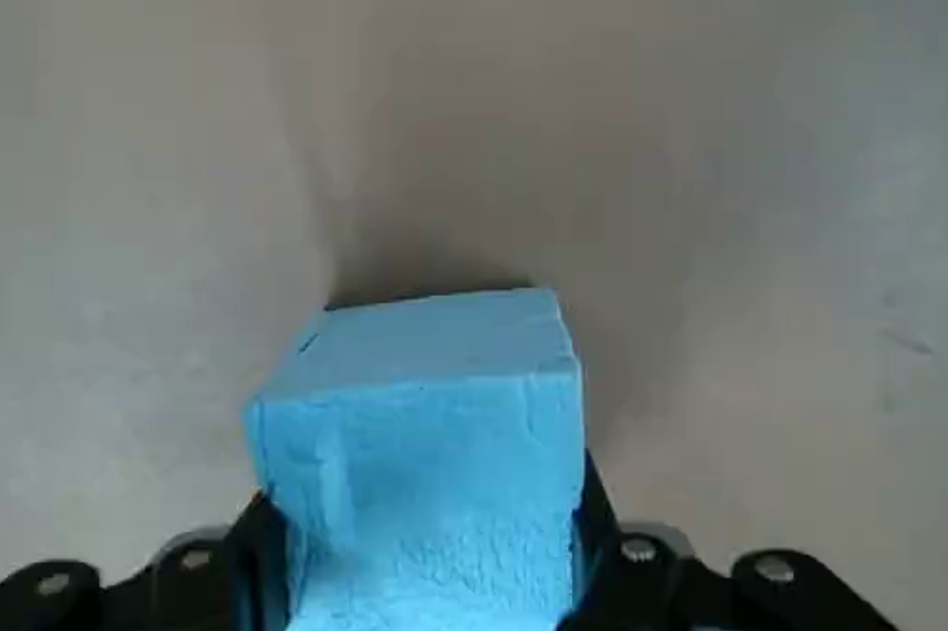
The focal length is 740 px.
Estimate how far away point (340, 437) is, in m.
0.12
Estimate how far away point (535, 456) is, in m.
0.12
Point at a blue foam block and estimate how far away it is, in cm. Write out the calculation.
Location: (414, 429)
Opposite edges: (260, 479), (582, 479)
Size in the image = 582 - 260 = 322 px
True size: about 5.4 cm
Distance from the camera = focal length * true size / size in the image = 740 * 5.4 / 322 = 12.4 cm
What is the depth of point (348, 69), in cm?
17.4
